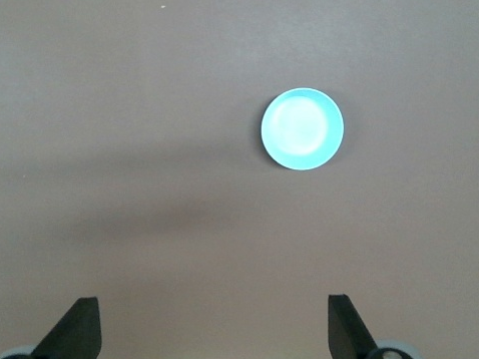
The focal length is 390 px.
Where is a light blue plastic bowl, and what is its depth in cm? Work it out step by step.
Location: (303, 129)
Edges: (261, 129), (344, 129)
Apparent size = 344 − 261 = 83 px
Actual size ≈ 12.3 cm
Depth = focal length × actual size / apparent size = 390 × 12.3 / 83 = 57.8 cm
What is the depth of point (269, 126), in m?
0.589
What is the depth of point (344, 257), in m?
0.644
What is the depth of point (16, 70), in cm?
58.6
